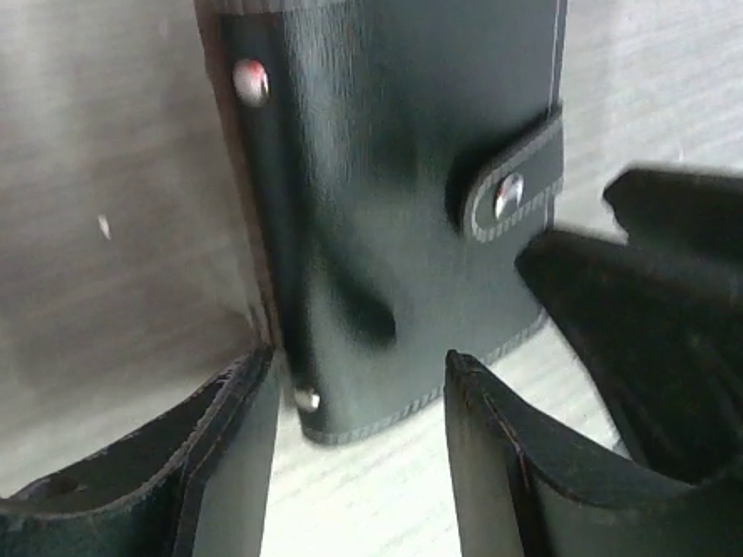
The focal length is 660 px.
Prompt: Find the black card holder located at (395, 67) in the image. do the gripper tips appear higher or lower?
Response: lower

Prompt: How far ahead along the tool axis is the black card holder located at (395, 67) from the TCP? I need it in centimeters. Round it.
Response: 3

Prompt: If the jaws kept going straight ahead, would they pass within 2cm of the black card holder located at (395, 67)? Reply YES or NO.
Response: NO

